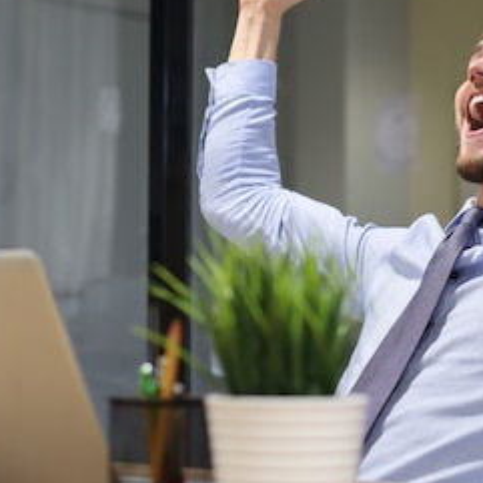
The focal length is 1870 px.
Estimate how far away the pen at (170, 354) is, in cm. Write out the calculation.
Opposite edges: (174, 318), (169, 399)
Real size parallel to the image plane ≈ 6.5 cm
Size in the image = √((174 − 169)² + (399 − 318)²) = 81 px
Depth = focal length × real size / size in the image = 1870 × 6.5 / 81 = 150.1 cm
